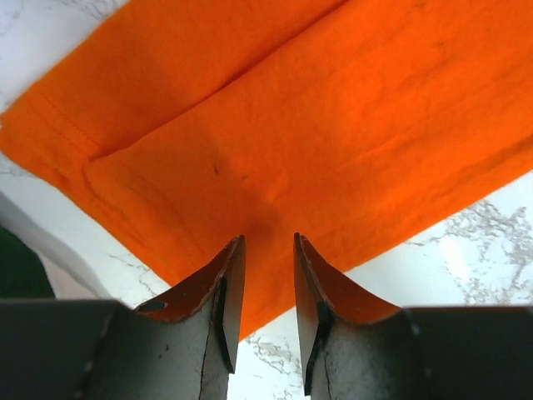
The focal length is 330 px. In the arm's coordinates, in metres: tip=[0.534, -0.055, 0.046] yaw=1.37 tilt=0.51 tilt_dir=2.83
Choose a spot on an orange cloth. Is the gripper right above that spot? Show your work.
Orange cloth: pixel (381, 120)
Going straight down, the gripper lands at: (265, 219)
Error right in the picture: about 0.058 m
Error up in the picture: about 0.051 m
Picture right, in the arm's axes = (cos(yaw), sin(yaw)) = (cos(1.37), sin(1.37)) = (0.199, 0.980)
Picture up, in the arm's axes = (-sin(yaw), cos(yaw)) = (-0.980, 0.199)
Move = error right * picture right + error up * picture up = 0.058 * (0.199, 0.980) + 0.051 * (-0.980, 0.199) = (-0.038, 0.067) m
Target = tip + move = (0.534, -0.055) + (-0.038, 0.067) = (0.496, 0.012) m
Distance to move = sqrt((-0.038)^2 + 0.067^2) = 0.077 m
Lined up (within 0.02 m)? 0.077 >= 0.02, so no
